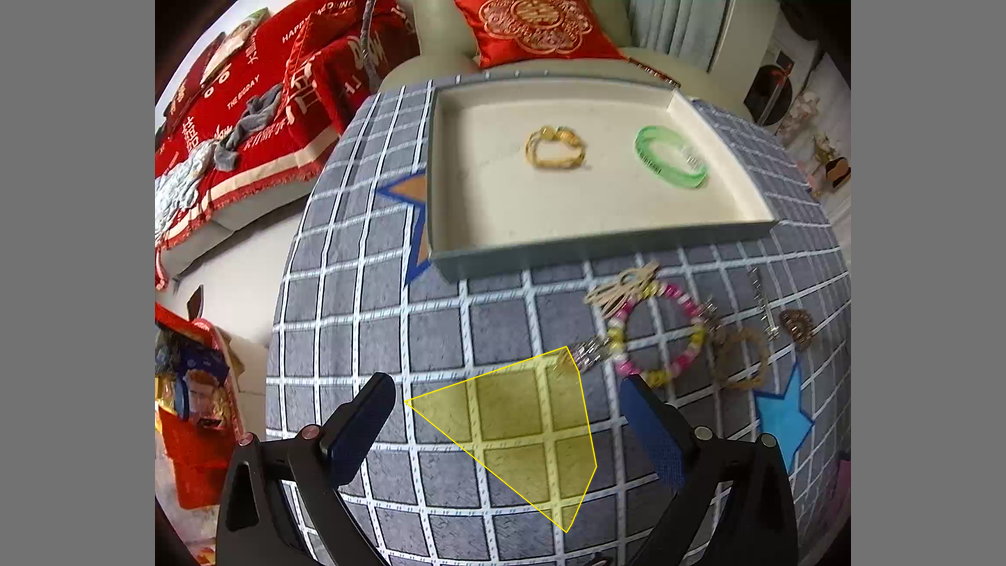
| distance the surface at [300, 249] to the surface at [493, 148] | 0.15 metres. |
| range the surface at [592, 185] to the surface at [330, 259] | 0.16 metres. |
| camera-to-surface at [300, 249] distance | 0.14 metres. |
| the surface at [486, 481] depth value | 0.10 metres. |
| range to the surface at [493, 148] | 0.15 metres. |
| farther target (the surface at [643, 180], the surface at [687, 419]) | The surface at [643, 180]. |
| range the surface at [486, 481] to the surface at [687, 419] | 0.10 metres. |
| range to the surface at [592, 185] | 0.14 metres. |
